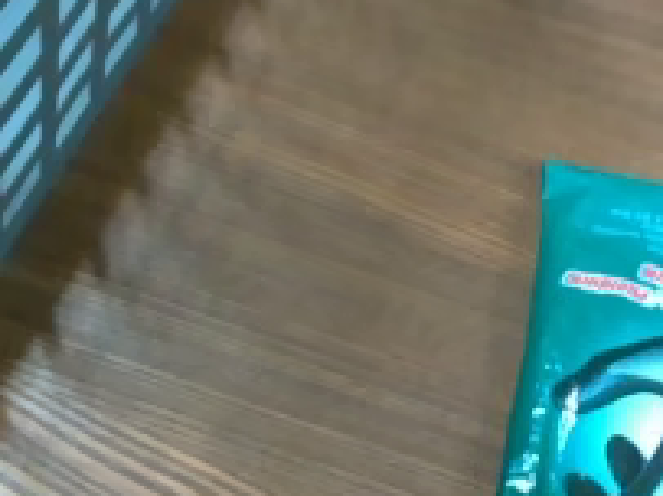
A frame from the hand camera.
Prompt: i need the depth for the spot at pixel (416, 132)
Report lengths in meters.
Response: Around 0.454 m.

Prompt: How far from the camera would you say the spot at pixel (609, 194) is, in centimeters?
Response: Around 42.7 cm.

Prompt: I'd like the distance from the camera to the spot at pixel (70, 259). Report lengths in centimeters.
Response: Around 40.3 cm.

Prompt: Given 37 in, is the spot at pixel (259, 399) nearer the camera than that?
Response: Yes.

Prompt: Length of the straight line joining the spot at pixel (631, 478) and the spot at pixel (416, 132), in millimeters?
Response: Around 169 mm.

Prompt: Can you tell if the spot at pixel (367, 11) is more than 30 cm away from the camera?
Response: Yes.

